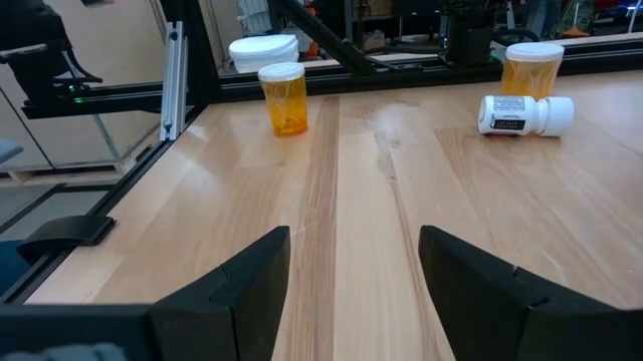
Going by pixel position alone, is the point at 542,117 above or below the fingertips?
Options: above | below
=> above
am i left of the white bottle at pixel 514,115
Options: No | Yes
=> Yes
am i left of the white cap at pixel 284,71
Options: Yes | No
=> No
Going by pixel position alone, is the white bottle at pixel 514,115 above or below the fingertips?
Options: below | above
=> above
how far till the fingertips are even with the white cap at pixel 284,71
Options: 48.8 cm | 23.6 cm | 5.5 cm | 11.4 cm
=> 23.6 cm
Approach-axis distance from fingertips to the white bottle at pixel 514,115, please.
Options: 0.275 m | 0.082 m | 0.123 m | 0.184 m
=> 0.184 m
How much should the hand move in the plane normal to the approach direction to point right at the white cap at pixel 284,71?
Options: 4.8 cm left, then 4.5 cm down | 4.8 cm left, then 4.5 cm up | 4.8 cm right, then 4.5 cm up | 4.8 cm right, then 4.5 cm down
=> 4.8 cm left, then 4.5 cm up
